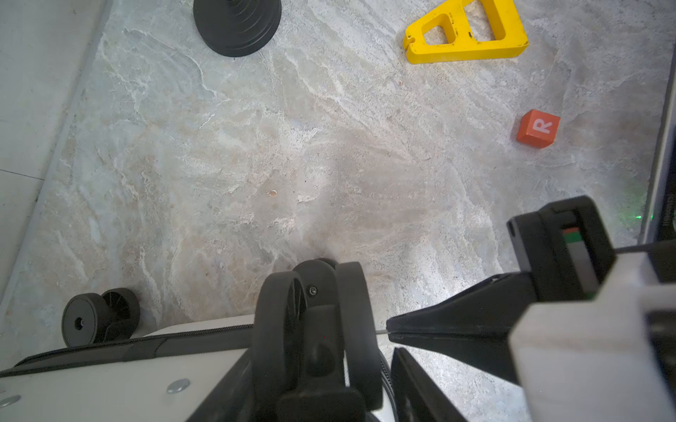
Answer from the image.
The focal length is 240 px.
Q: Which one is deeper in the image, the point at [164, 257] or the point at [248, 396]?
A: the point at [164, 257]
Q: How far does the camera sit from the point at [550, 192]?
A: 0.261 meters
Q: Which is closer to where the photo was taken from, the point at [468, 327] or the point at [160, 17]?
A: the point at [468, 327]
